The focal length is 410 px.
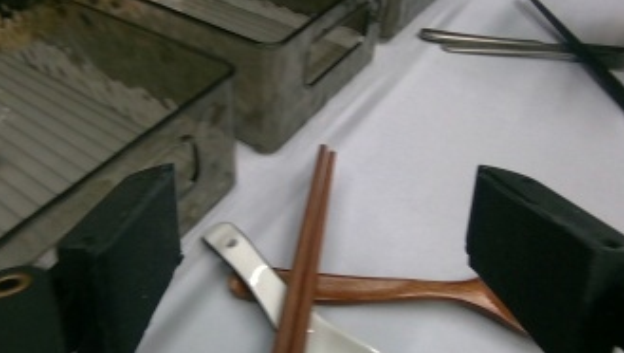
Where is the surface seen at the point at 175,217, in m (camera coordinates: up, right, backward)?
(-0.010, -0.032, -0.095)

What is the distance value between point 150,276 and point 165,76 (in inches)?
6.35

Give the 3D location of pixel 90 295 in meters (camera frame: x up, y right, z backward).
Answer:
(-0.019, -0.036, -0.065)

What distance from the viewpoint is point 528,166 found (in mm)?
275

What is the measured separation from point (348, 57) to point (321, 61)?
2.8 cm

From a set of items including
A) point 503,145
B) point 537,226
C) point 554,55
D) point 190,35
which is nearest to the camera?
point 537,226

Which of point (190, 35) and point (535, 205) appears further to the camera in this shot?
point (190, 35)

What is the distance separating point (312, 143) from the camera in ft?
0.88

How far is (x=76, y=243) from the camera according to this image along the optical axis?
0.214ft

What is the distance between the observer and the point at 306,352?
0.552 ft

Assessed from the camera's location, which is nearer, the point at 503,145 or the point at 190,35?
the point at 190,35

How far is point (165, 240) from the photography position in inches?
3.52

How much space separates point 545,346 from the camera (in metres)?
0.08

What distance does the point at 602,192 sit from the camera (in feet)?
0.87

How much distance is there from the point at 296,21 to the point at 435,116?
15.7 cm

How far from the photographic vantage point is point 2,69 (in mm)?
292

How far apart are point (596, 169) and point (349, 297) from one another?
0.20 metres

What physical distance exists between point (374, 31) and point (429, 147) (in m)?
0.10

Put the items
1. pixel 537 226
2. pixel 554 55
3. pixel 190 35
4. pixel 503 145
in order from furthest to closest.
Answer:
pixel 554 55
pixel 503 145
pixel 190 35
pixel 537 226

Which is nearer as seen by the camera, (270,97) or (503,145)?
(270,97)

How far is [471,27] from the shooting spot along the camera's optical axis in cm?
40.2

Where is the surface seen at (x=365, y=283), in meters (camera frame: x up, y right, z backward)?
(-0.050, 0.025, -0.196)

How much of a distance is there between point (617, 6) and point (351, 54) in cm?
35.9
